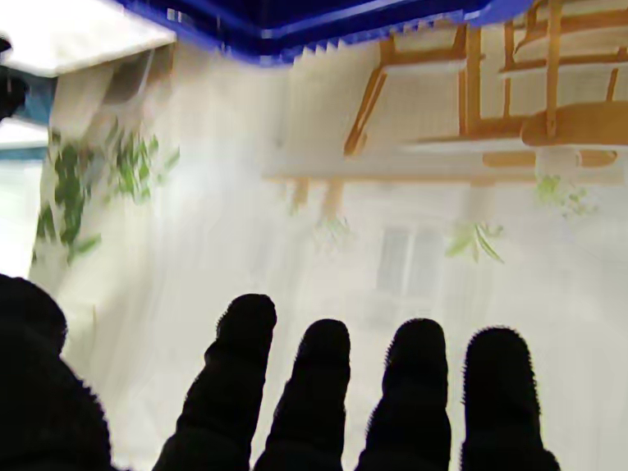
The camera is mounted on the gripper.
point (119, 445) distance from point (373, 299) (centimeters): 52.6
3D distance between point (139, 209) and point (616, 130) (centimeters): 73.0
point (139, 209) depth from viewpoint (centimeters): 81.5
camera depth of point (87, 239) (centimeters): 85.9
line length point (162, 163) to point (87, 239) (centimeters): 23.0
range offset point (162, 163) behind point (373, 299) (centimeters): 16.4
